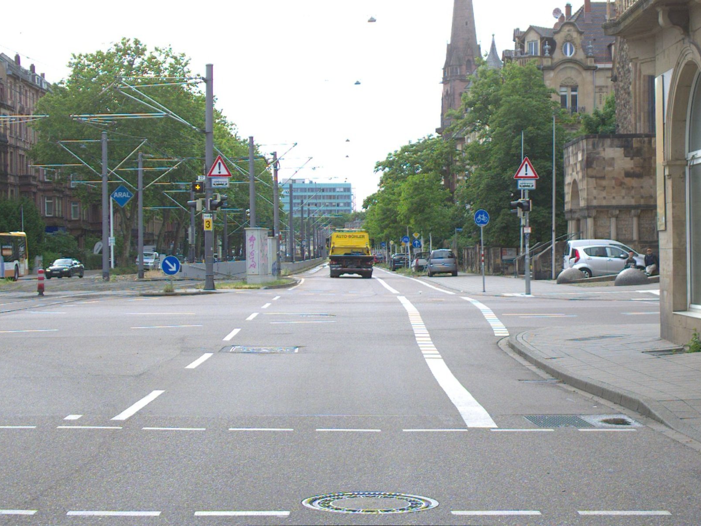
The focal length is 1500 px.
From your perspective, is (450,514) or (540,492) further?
(540,492)

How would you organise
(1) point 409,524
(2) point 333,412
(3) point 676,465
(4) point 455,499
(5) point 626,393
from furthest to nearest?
(5) point 626,393 → (2) point 333,412 → (3) point 676,465 → (4) point 455,499 → (1) point 409,524

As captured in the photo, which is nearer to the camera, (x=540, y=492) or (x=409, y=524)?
(x=409, y=524)

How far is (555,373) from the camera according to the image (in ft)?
63.9

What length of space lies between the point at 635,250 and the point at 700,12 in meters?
45.6

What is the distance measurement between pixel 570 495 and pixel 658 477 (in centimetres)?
107

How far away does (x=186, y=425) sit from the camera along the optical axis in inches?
496

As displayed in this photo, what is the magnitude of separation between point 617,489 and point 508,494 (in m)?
0.70

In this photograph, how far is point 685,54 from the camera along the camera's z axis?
68.4 feet

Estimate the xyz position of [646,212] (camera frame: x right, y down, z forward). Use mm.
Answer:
(14167, -2403, 71845)

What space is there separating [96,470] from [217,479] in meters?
0.98

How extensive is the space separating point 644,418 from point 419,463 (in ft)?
12.2

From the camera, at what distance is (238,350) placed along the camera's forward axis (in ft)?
73.1

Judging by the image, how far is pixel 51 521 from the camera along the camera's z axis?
8122 millimetres

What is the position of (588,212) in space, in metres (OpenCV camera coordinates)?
(12.24, -2.57, 77.04)

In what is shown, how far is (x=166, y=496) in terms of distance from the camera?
890cm

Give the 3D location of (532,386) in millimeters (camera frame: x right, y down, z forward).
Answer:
(2079, 1402, 17093)

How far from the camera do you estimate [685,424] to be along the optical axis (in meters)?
12.6

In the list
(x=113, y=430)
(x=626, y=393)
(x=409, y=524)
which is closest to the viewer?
(x=409, y=524)

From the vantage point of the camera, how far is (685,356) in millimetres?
19191

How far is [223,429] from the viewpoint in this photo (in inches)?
483

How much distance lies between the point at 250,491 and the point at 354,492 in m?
0.63

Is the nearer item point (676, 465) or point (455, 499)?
point (455, 499)
